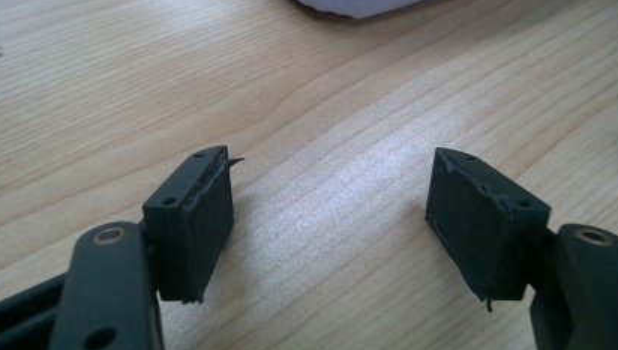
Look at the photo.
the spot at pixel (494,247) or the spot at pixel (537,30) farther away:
The spot at pixel (537,30)
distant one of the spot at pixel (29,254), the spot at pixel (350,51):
The spot at pixel (350,51)
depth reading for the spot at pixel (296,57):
13.7 cm
